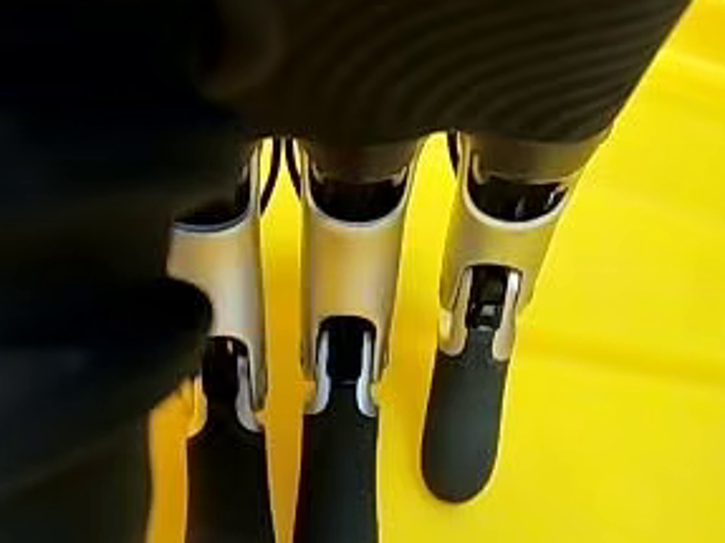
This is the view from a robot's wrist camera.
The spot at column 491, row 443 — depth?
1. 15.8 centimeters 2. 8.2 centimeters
1
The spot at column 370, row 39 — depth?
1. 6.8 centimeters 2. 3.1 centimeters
1
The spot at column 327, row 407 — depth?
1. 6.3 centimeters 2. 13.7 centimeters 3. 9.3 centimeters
2
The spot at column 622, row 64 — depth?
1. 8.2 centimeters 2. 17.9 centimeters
1
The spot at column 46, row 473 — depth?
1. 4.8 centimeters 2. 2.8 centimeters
1
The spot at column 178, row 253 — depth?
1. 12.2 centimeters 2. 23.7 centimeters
1
